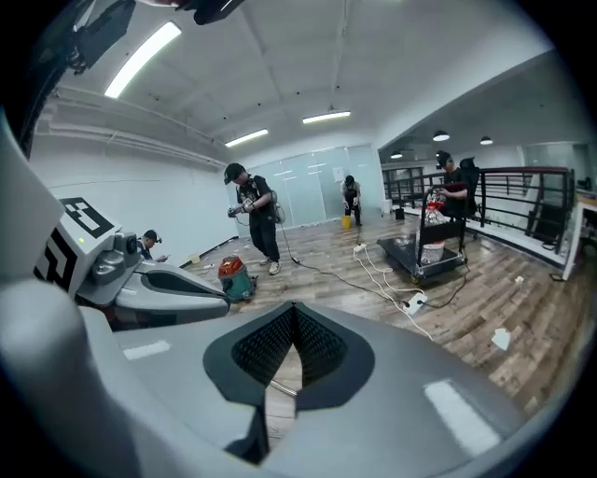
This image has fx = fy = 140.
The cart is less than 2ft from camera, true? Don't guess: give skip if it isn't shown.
no
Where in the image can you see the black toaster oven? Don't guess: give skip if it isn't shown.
skip
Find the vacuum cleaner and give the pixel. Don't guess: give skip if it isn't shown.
(x=233, y=275)
